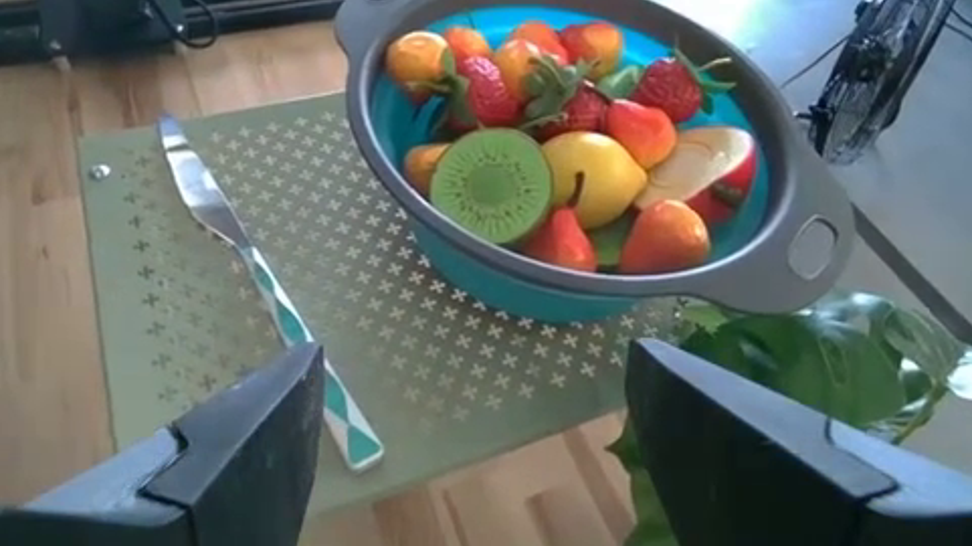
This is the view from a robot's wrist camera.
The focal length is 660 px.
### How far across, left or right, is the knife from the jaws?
left 4.9 in

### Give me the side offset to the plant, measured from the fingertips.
right 5.6 in

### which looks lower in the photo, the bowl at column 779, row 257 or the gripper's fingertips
the gripper's fingertips

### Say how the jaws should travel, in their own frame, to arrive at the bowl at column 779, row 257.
right 4.7 in, down 1.2 in, forward 5.1 in

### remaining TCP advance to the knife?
8.8 in

